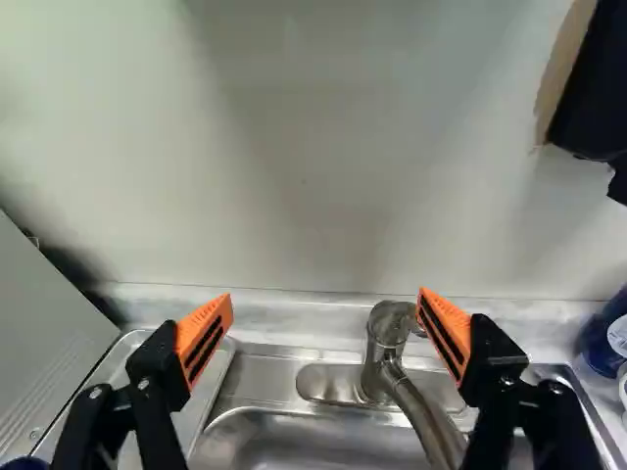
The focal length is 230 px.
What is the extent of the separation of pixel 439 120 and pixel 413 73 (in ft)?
0.165

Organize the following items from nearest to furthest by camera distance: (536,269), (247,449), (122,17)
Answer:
(122,17) → (536,269) → (247,449)

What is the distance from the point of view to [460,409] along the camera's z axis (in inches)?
13.31

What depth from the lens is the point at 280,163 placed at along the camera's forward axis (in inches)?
10.74

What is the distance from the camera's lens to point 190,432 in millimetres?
335

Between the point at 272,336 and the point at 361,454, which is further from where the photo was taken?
the point at 272,336

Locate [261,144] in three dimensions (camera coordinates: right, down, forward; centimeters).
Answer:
(-6.8, -11.2, 26.1)

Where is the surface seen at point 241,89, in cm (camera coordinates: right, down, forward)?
(-8.0, -15.3, 23.0)

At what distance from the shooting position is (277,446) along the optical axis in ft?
1.263

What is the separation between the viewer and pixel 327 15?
0.622 feet

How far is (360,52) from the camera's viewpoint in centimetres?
20.3

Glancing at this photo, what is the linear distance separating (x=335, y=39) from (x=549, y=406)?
0.911 ft

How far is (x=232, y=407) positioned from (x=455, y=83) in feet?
1.649

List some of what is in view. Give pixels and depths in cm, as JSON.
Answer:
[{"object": "faucet", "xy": [377, 370], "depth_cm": 29.0}]

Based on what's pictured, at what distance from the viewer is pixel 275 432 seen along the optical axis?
0.377m

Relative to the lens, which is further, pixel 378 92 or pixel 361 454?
pixel 361 454

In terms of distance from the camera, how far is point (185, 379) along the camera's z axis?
12.1 centimetres

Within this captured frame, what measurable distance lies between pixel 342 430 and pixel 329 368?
0.085 metres
